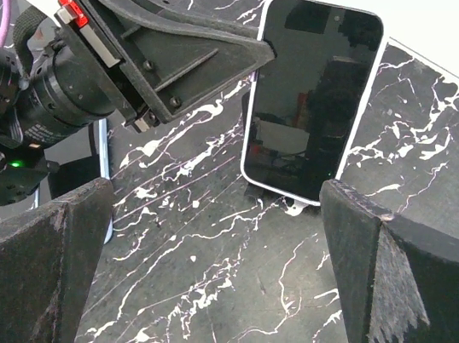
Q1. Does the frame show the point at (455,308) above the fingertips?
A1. no

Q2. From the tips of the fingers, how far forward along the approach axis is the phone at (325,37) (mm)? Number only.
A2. 107

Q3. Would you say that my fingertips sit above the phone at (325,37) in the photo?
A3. no

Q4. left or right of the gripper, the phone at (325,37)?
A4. right

